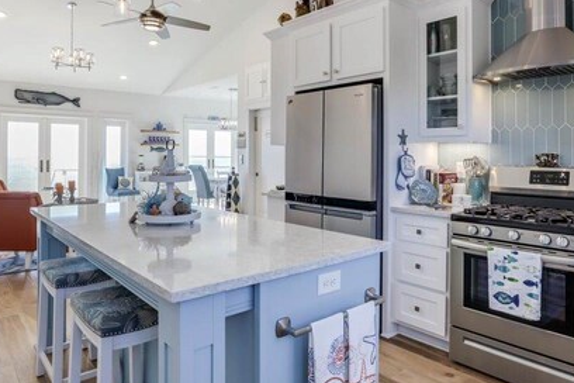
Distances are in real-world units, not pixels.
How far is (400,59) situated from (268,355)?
234 centimetres

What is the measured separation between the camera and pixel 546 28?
8.39 ft

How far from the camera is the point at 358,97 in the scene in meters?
3.01

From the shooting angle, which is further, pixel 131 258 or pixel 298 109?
pixel 298 109

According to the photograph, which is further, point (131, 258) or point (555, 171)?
point (555, 171)

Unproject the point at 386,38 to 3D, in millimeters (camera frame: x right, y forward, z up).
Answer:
(699, 2917, 1075)

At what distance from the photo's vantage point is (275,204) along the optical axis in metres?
4.40

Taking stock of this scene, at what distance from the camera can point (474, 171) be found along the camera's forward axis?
3081 mm

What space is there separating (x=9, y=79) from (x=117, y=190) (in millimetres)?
2852

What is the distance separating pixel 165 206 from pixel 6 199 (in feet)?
10.7

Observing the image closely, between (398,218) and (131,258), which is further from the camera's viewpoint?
(398,218)

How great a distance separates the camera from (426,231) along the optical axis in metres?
2.83

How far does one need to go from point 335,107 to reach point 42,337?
2390 mm

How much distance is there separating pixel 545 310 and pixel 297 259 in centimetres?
163

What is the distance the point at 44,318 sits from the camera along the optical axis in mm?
2620

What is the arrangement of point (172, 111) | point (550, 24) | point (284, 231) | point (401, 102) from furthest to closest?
1. point (172, 111)
2. point (401, 102)
3. point (550, 24)
4. point (284, 231)

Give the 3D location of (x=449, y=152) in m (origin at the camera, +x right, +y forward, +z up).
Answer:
(1.27, 3.28, 0.31)

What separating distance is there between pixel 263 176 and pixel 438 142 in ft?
11.8

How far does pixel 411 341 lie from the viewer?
304 centimetres

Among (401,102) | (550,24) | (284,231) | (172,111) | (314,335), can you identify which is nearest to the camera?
(314,335)

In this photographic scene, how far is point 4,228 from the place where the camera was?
15.1 feet

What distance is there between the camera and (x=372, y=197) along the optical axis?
3.01m

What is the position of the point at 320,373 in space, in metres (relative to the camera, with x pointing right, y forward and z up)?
(0.11, 1.48, -0.61)
